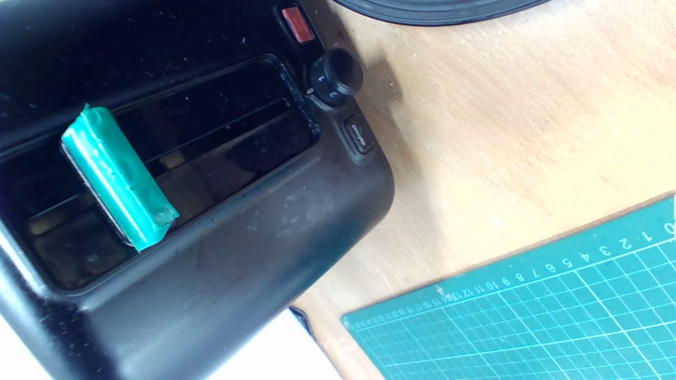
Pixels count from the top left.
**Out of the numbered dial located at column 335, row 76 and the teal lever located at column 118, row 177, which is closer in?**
teal lever

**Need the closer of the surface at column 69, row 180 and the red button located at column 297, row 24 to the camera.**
surface at column 69, row 180

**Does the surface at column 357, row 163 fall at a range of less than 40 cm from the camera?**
yes

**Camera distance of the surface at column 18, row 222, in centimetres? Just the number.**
14.9

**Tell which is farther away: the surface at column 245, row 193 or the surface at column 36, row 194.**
surface at column 245, row 193

